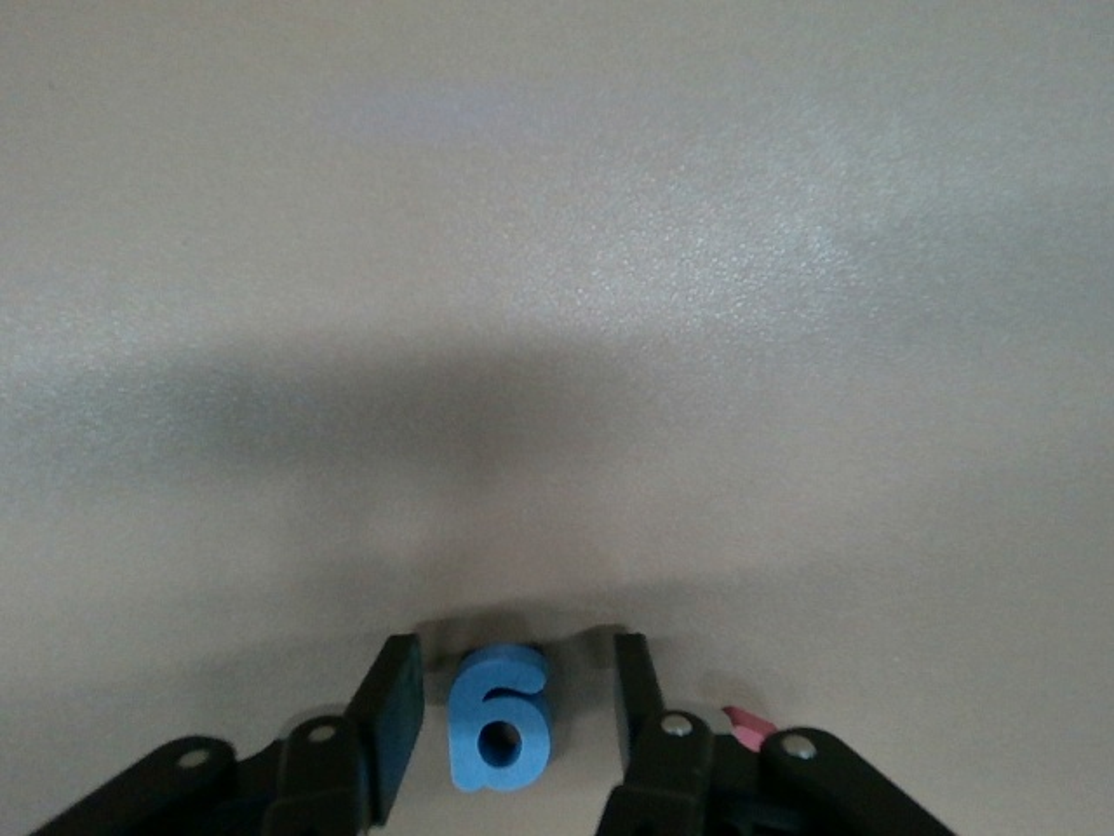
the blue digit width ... 2.3 cm.
